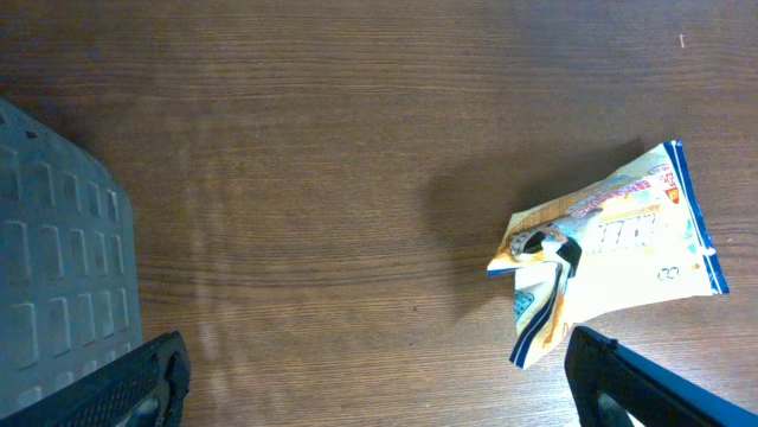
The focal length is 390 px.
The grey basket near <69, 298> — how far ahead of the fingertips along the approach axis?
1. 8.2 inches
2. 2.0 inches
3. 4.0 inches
3
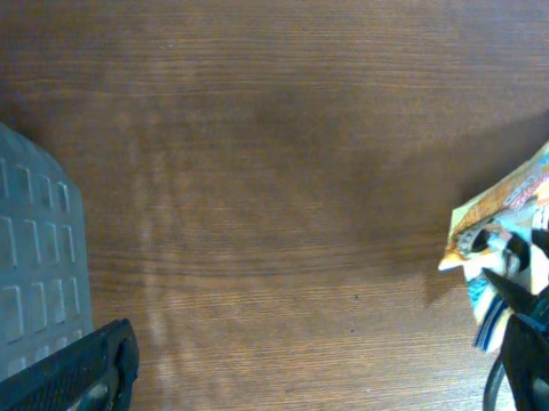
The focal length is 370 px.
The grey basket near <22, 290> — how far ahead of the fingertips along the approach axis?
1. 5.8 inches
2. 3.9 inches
2
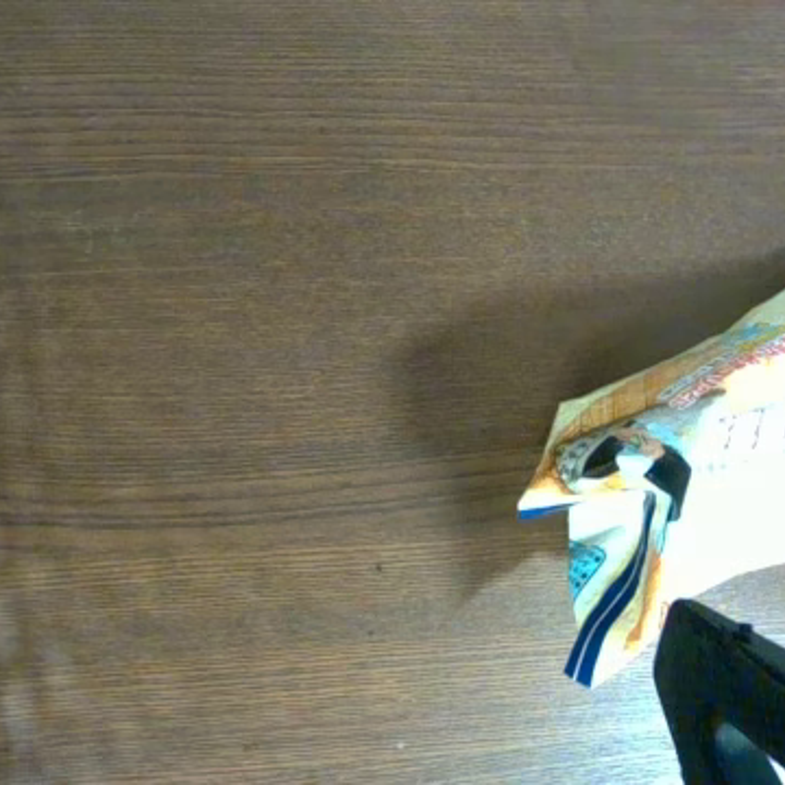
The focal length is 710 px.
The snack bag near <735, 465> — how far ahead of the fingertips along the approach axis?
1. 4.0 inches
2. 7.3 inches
2
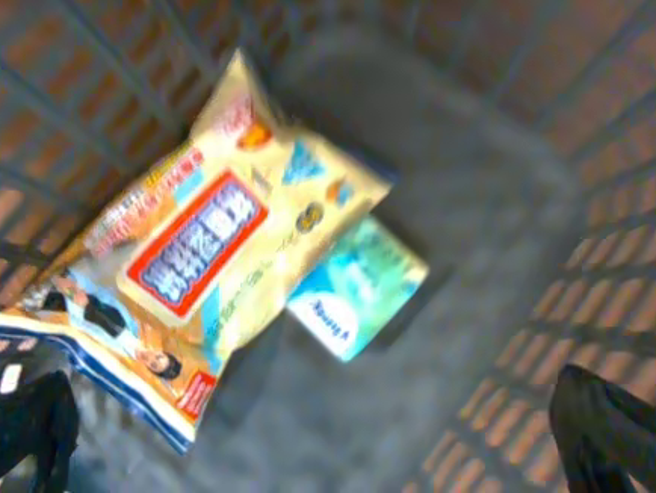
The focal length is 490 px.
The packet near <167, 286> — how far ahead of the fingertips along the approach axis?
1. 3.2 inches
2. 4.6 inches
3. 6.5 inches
3
